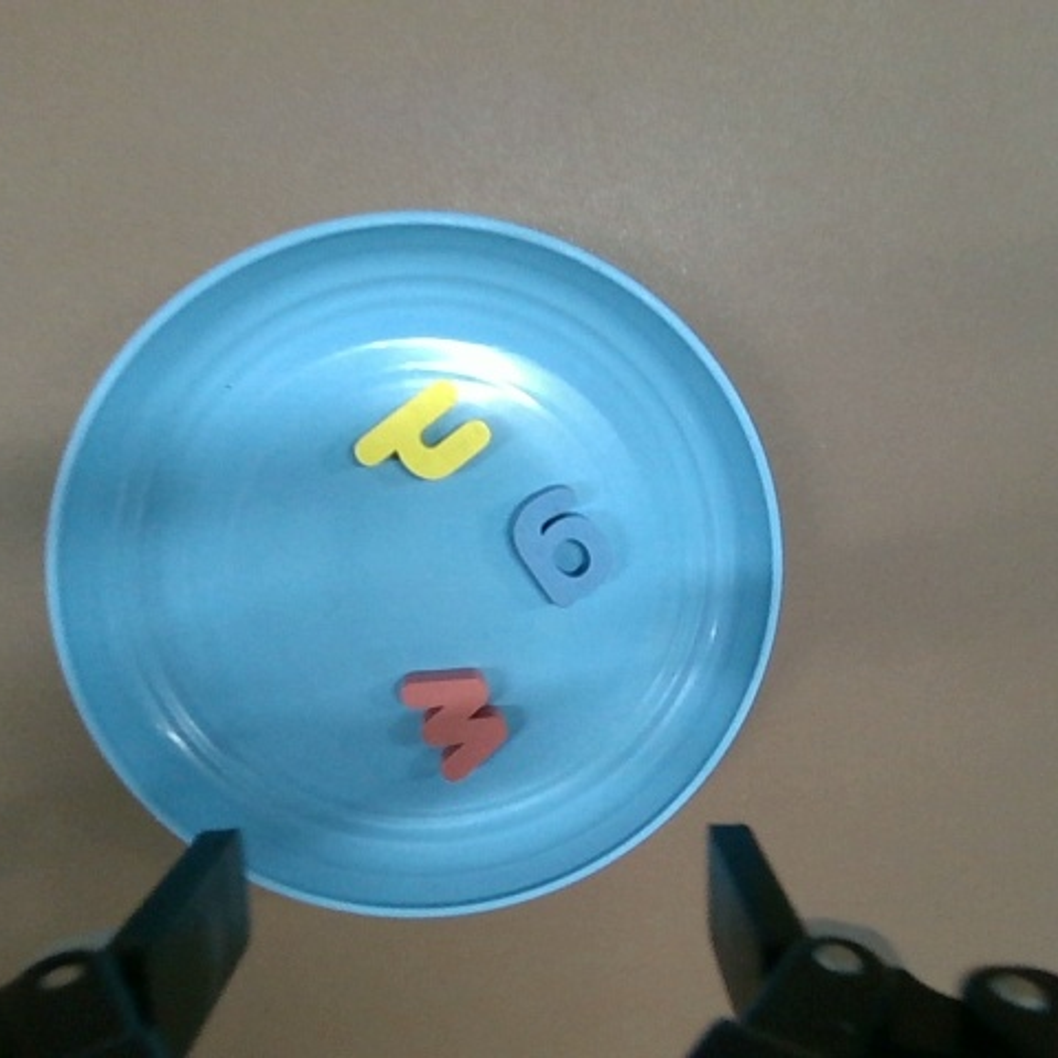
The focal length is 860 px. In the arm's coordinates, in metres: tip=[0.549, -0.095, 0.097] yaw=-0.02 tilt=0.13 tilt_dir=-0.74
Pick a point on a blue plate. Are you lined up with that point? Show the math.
Blue plate: pixel (252, 583)
Spot straight below the gripper: (464, 674)
Gap right in the image ~ -0.060 m
Gap up in the image ~ 0.029 m
Image right, in the arm's axes = (cos(yaw), sin(yaw)) = (cos(-0.02), sin(-0.02)) = (1.000, -0.020)
Image up, in the arm's axes = (-sin(yaw), cos(yaw)) = (0.020, 1.000)
Move = gap right * image right + gap up * image up = -0.060 * (1.000, -0.020) + 0.029 * (0.020, 1.000) = (-0.059, 0.030) m
Target = tip + move = (0.549, -0.095) + (-0.059, 0.030) = (0.490, -0.065) m
Distance to move = sqrt((-0.059)**2 + 0.030**2) = 0.066 m
Lined up (within 0.02 m)? 0.066 >= 0.02, so no
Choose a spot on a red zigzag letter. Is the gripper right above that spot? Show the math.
Red zigzag letter: pixel (463, 721)
Spot straight below the gripper: (464, 674)
Gap right in the image ~ -0.001 m
Gap up in the image ~ -0.015 m
Image right, in the arm's axes = (cos(yaw), sin(yaw)) = (cos(-0.02), sin(-0.02)) = (1.000, -0.020)
Image up, in the arm's axes = (-sin(yaw), cos(yaw)) = (0.020, 1.000)
Move = gap right * image right + gap up * image up = -0.001 * (1.000, -0.020) + (-0.015) * (0.020, 1.000) = (-0.001, -0.015) m
Target = tip + move = (0.549, -0.095) + (-0.001, -0.015) = (0.548, -0.110) m
Distance to move = sqrt((-0.001)**2 + (-0.015)**2) = 0.015 m
Lined up (within 0.02 m)? 0.015 < 0.02, so yes
